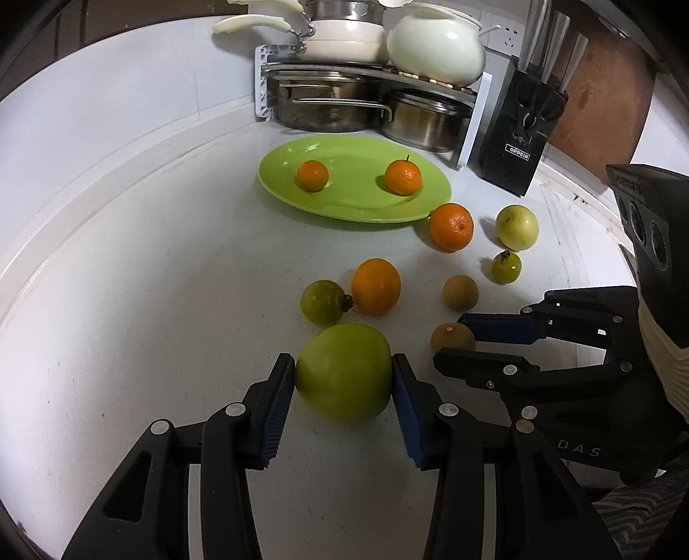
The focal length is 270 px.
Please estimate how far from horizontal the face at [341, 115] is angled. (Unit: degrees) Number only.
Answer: 80
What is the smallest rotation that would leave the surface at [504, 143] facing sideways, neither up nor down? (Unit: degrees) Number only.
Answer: 12
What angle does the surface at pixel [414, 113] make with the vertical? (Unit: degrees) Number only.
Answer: 6
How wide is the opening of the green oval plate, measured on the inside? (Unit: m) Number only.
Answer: 0.202
